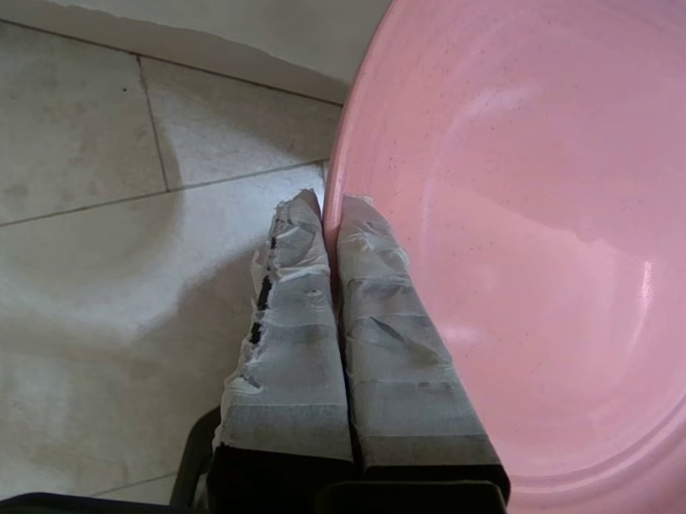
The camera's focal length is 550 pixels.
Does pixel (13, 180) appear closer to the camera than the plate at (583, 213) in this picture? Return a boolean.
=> false
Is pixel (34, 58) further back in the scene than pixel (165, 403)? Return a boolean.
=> false
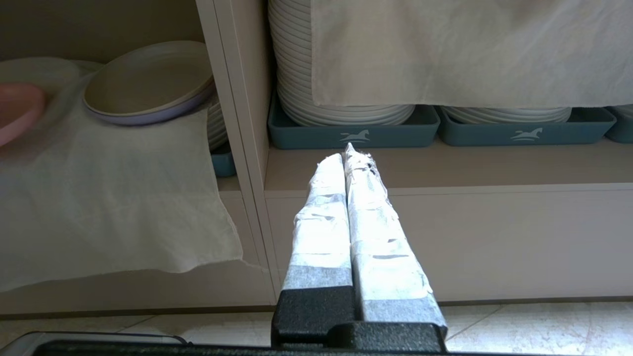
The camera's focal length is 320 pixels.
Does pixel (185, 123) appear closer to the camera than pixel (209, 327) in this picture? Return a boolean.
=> true
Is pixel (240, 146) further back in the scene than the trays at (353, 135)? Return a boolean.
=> false
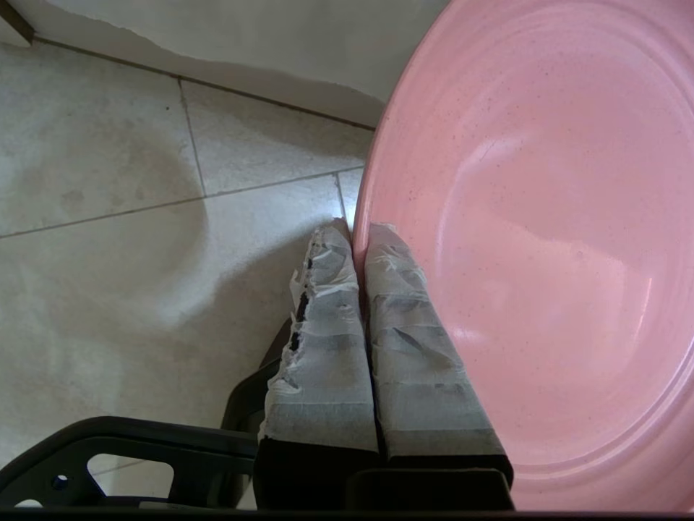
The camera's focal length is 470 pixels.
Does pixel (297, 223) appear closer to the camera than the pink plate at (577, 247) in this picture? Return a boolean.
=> false
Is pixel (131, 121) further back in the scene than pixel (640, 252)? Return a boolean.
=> true
